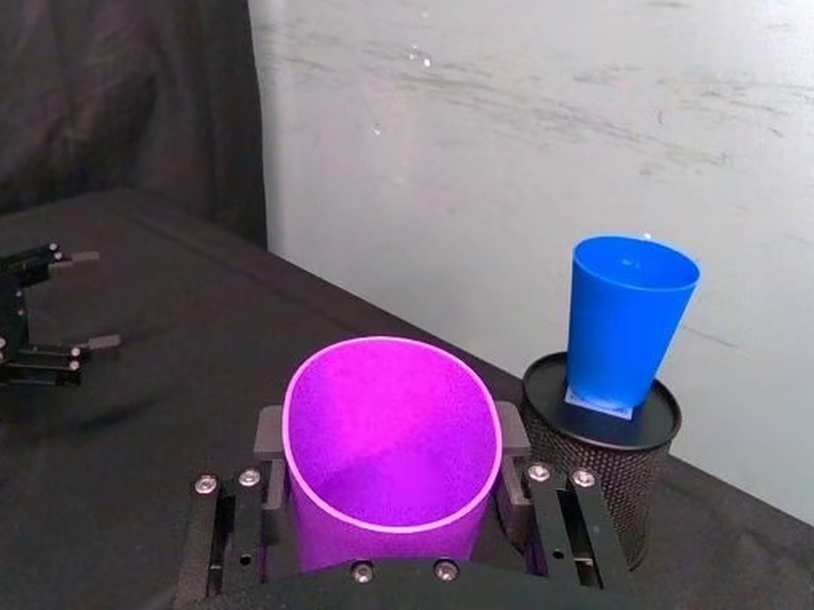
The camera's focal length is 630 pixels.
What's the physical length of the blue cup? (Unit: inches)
Approximately 4 in
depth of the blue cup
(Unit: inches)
Approximately 12 in
